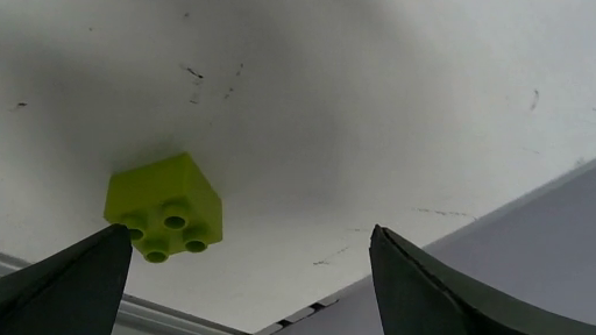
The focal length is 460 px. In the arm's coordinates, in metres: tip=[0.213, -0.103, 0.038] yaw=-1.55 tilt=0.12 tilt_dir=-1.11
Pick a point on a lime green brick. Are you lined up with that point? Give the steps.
Lime green brick: pixel (169, 207)
Spot straight below the gripper: (241, 160)
Gap right in the image ≈ -0.025 m
Gap up in the image ≈ 0.001 m
Image right, in the arm's axes = (cos(yaw), sin(yaw)) = (cos(-1.55), sin(-1.55)) = (0.021, -1.000)
Image up, in the arm's axes = (-sin(yaw), cos(yaw)) = (1.000, 0.021)
Move = gap right × image right + gap up × image up = -0.025 × (0.021, -1.000) + 0.001 × (1.000, 0.021) = (0.000, 0.025) m
New position = tip + move = (0.213, -0.103) + (0.000, 0.025) = (0.213, -0.078) m
Length of the move = √(0.000² + 0.025²) = 0.025 m
Lined up (within 0.02 m)? 0.025 ≥ 0.02, so no
